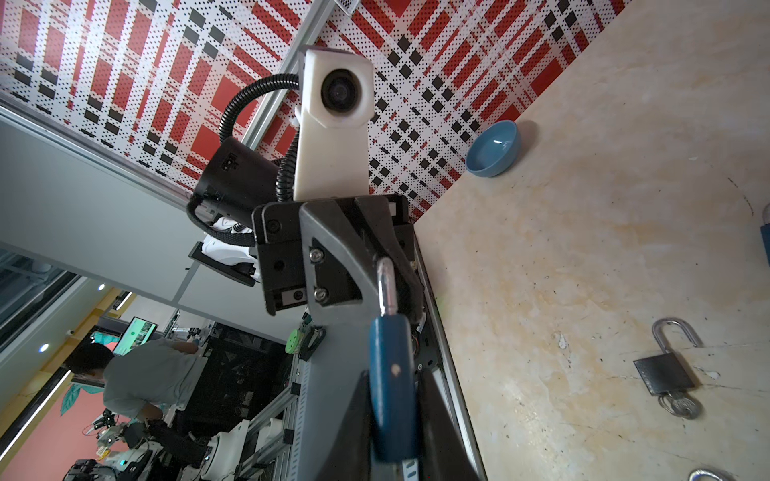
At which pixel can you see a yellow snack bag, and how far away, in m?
no yellow snack bag in this image
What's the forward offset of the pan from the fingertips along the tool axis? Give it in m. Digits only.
not in view
